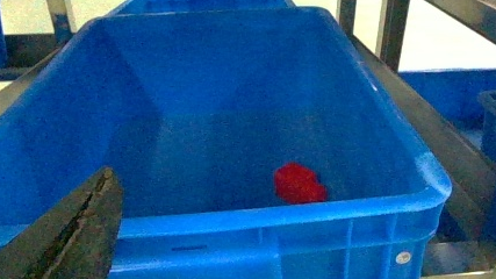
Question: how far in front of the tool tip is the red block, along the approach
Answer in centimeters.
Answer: 31.1 cm

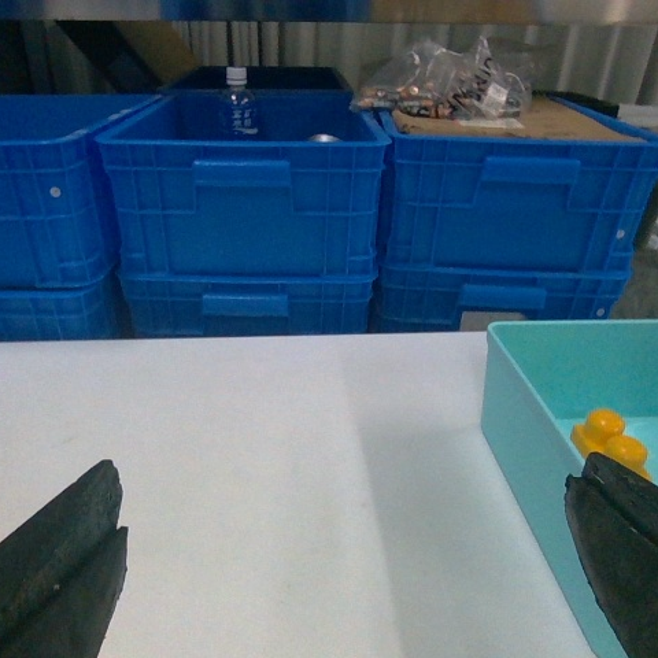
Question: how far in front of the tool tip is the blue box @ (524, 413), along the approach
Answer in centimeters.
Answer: 23.2 cm

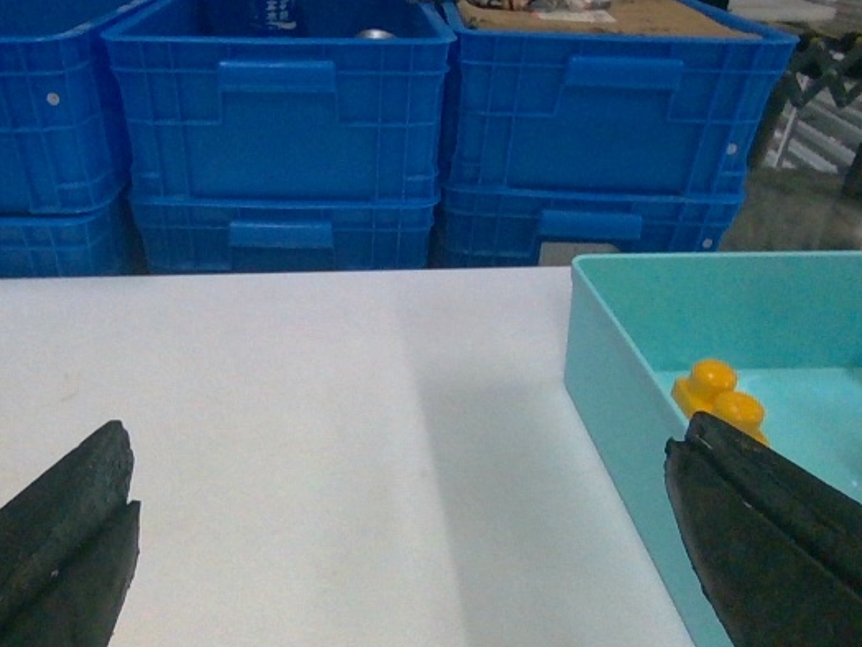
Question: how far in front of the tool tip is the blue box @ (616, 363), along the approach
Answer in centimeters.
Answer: 23.3 cm

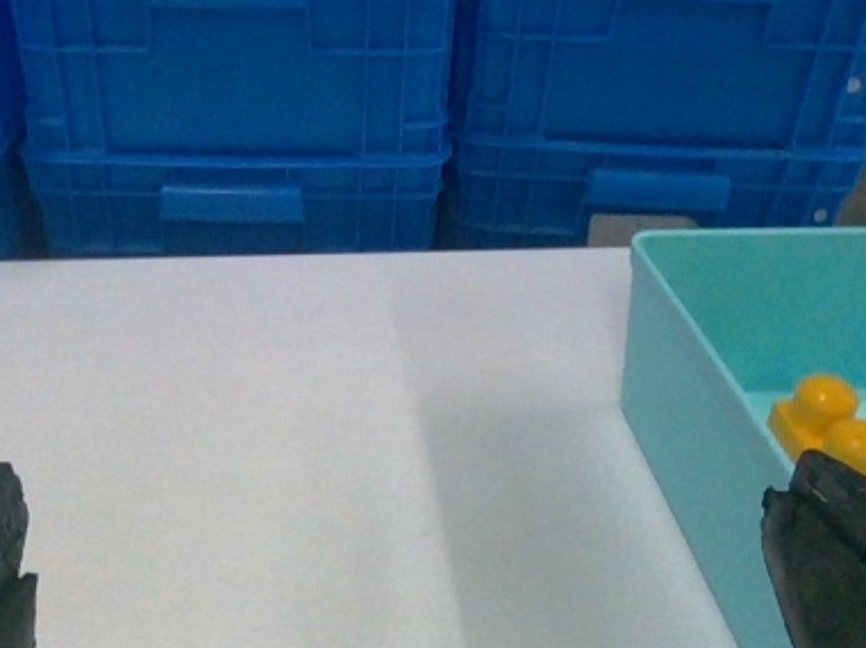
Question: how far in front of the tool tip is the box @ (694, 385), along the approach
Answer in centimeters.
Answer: 23.2 cm

